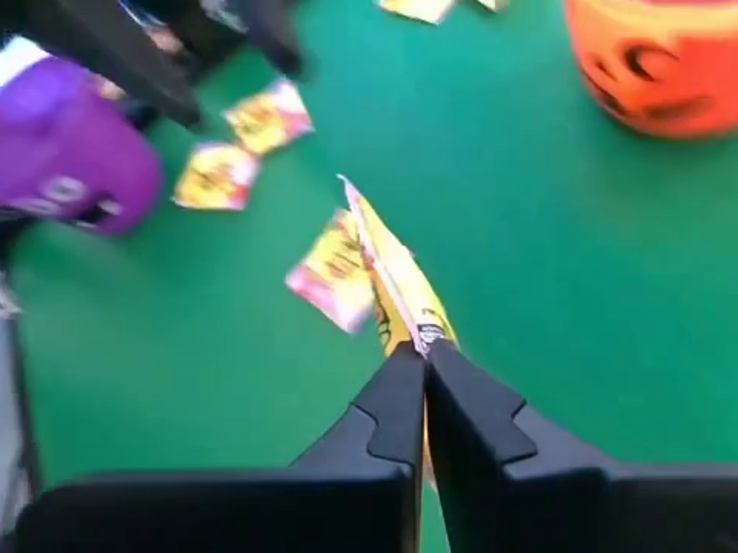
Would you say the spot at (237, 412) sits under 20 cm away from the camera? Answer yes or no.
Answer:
No
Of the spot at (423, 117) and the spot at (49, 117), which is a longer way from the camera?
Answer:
spot at (49, 117)
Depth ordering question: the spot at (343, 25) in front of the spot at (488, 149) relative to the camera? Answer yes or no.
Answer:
No
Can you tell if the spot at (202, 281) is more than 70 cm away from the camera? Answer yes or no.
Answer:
No
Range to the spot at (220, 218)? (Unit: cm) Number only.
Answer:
49.9
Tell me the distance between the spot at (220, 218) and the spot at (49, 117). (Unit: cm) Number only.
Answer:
22.8
